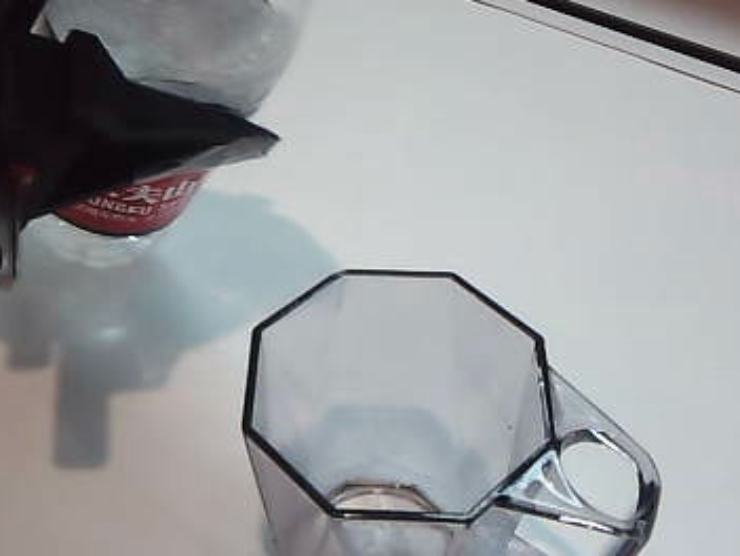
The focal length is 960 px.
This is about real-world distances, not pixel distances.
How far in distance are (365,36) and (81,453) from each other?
11.05 inches

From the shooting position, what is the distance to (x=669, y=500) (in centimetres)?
33.5

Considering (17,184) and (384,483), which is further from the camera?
(384,483)

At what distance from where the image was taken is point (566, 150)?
45.7 cm

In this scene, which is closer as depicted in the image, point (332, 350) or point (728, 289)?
point (332, 350)

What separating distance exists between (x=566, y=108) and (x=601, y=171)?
0.047 m

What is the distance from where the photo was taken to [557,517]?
0.761ft

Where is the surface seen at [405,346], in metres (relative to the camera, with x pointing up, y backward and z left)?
(-0.020, -0.277, -0.010)

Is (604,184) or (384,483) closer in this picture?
(384,483)

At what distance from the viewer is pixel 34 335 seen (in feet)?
1.207

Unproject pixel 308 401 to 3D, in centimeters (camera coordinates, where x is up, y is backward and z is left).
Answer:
(-3.7, -28.5, 1.8)

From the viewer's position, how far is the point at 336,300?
0.260 metres

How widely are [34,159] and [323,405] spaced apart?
0.115 meters

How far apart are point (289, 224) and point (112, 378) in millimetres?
106

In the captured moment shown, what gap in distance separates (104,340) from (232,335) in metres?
0.050

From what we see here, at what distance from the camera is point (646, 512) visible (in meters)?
0.236

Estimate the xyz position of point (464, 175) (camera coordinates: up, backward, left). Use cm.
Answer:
(4.7, -44.3, -4.3)

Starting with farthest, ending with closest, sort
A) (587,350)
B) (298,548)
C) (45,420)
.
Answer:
(587,350) > (45,420) > (298,548)

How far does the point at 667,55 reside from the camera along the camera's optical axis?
1.674 ft

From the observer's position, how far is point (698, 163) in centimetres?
45.6

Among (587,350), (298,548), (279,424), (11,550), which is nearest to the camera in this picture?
(298,548)

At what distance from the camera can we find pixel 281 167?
441 mm

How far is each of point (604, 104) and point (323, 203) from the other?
0.156m
